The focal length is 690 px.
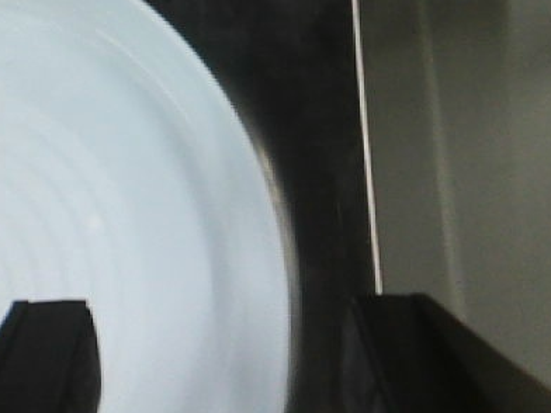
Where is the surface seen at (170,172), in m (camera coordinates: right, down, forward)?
(-0.025, -0.008, 0.163)

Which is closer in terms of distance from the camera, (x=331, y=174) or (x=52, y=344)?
(x=52, y=344)

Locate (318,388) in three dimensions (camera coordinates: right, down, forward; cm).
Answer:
(0.9, 4.1, 16.3)

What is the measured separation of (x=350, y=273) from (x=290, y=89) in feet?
0.150

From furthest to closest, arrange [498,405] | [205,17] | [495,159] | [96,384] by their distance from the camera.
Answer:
[495,159], [205,17], [96,384], [498,405]

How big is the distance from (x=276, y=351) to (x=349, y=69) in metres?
0.068

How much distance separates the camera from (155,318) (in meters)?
0.162

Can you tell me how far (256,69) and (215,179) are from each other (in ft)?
0.101

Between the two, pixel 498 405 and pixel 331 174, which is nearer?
pixel 498 405

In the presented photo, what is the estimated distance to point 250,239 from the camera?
0.509ft

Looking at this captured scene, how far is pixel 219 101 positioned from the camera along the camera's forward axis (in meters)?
0.146

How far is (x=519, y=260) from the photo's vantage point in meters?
0.929

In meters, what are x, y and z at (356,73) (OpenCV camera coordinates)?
(0.019, -0.032, 0.168)

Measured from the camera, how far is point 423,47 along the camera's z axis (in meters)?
0.950

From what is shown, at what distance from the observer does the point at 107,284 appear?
16.4 cm

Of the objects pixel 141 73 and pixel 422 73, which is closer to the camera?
pixel 141 73

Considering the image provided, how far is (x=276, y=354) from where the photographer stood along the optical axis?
15.3 cm

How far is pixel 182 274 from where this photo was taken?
162 mm

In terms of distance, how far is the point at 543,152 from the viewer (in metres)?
0.927

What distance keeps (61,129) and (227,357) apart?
6.8 cm

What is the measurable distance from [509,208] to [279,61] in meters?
0.819

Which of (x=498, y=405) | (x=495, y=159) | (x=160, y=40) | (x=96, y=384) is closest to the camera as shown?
(x=498, y=405)

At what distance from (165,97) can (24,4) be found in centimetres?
4.5
